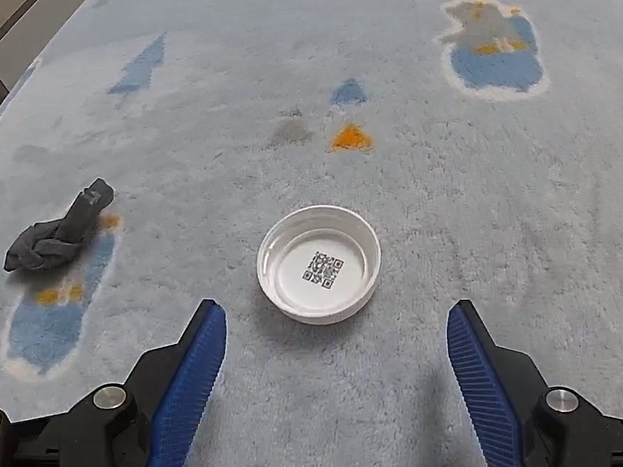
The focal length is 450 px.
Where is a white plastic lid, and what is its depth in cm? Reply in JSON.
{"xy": [319, 258], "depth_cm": 15.2}
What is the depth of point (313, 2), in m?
0.250
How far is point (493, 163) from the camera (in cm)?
16.5
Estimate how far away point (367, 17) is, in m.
0.232
